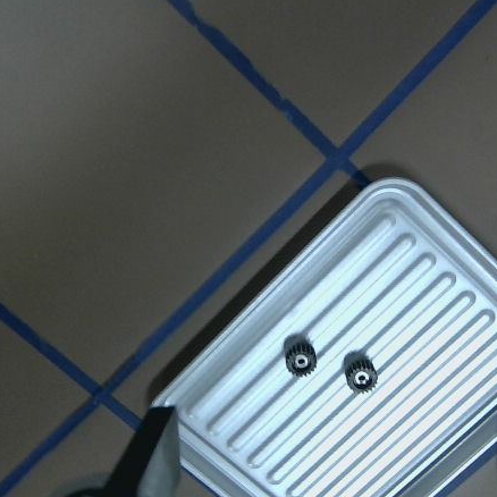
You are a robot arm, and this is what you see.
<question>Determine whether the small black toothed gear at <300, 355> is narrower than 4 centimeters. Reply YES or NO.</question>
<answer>YES</answer>
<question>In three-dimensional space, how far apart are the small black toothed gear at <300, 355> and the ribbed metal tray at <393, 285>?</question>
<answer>8.0 centimeters</answer>
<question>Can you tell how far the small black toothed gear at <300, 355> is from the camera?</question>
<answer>36.1 centimeters</answer>
